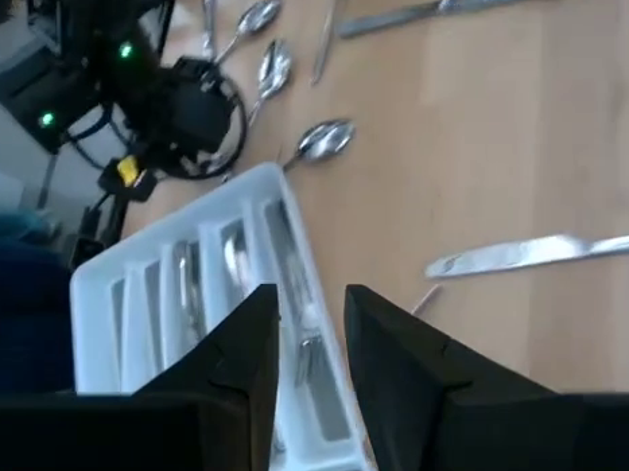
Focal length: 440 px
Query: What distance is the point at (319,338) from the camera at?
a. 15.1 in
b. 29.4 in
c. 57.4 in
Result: a
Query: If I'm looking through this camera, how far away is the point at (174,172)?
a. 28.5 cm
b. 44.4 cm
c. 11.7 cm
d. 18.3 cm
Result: b
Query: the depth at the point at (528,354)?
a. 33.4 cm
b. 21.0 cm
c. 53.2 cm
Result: a
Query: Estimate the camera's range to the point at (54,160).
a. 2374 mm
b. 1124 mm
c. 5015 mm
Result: a
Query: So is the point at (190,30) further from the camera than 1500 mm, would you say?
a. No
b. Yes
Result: a
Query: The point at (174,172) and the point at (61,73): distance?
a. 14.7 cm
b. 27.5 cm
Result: a
